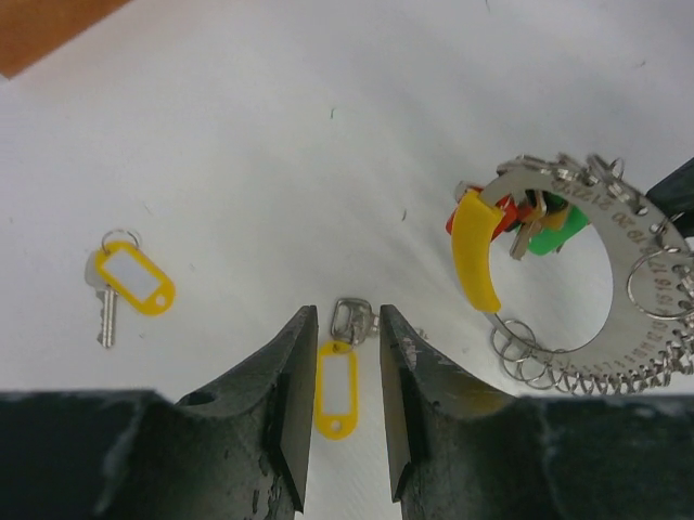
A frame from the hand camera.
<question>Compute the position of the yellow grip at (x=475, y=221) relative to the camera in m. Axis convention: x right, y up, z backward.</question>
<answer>(0.052, 0.016, -0.180)</answer>
